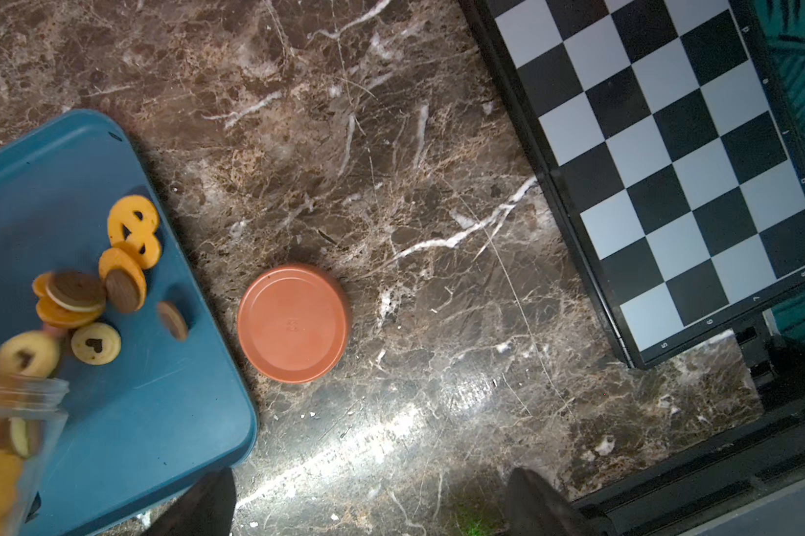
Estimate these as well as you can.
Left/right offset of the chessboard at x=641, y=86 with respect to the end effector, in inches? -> 6.8 inches to the right
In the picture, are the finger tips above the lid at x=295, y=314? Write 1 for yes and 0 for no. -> 0
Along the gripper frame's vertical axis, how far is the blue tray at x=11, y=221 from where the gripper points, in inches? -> 1.1 inches up
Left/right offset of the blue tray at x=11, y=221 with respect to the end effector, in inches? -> 10.7 inches to the left
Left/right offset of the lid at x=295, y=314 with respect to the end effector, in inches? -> 2.1 inches to the left
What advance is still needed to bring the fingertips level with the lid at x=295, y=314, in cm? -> 14.3 centimeters
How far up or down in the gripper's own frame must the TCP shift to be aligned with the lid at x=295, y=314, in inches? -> 1.0 inches down
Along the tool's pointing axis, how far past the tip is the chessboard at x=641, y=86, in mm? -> 182 millimeters
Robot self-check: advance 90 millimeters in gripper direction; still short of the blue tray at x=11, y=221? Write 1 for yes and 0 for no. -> 1
